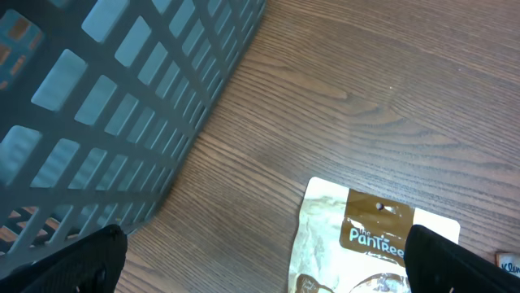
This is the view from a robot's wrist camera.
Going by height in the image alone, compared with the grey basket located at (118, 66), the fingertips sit lower.
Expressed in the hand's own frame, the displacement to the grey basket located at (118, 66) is 0.075 m left, 0.050 m up and 0.073 m forward.
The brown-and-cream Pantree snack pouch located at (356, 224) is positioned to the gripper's right.
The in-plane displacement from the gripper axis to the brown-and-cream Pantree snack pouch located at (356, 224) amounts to 0.096 m right and 0.114 m down.
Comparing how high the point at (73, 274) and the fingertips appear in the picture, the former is lower.
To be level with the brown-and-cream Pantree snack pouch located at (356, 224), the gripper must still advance 0.133 m.
